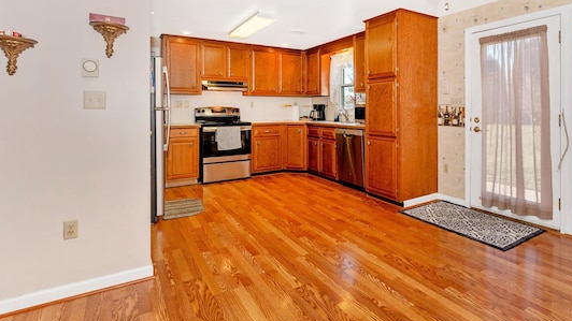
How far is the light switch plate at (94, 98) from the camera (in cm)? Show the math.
Opposite edges: (82, 100), (106, 100)
True size ≈ 15.9 cm
Size in pixels = 106 - 82 = 24 px
Focal length ≈ 310 px
Depth = focal length · true size / size in pixels = 310 · 15.9 / 24 = 205.4 cm
